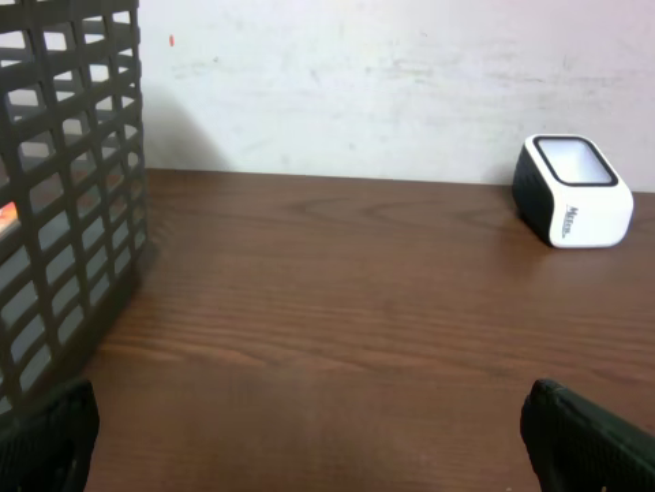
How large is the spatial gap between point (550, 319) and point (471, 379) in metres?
0.11

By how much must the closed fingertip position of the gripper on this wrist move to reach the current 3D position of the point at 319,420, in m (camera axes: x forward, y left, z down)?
(0.193, 0.000, 0.079)

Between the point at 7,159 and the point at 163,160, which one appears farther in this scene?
the point at 163,160

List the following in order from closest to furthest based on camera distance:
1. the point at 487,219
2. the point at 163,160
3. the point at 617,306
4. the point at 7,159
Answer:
the point at 7,159
the point at 617,306
the point at 487,219
the point at 163,160

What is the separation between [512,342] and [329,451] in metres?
0.18

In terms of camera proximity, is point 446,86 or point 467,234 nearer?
point 467,234

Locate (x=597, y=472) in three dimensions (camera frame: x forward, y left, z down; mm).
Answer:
(75, -45, 38)

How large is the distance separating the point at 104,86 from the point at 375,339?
26.3 cm

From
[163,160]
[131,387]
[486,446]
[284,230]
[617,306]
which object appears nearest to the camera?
[486,446]

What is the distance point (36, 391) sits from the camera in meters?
0.25

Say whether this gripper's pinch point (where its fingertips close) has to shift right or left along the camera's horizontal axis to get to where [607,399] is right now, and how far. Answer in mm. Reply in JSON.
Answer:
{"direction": "right", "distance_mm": 201}

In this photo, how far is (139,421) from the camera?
0.28m

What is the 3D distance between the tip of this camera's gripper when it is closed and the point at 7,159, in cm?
18.3

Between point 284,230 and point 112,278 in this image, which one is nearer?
point 112,278

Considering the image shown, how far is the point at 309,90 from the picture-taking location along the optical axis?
1.840 feet

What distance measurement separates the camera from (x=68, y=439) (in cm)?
8.3

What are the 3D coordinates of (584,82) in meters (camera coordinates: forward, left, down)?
(0.554, -0.316, -0.201)

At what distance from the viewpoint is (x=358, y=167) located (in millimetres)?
616

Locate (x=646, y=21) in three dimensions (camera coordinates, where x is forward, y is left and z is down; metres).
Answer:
(0.518, -0.364, -0.257)

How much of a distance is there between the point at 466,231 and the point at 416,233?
0.188 ft

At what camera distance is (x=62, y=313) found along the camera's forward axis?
0.27m

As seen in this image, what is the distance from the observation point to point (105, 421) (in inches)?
10.93

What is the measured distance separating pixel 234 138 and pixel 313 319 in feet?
1.07

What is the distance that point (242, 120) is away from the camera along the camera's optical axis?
0.58 meters

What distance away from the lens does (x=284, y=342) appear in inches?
13.65

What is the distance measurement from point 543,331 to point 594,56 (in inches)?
14.47

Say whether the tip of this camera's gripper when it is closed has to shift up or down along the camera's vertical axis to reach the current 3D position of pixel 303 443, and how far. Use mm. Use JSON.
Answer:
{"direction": "down", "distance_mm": 88}
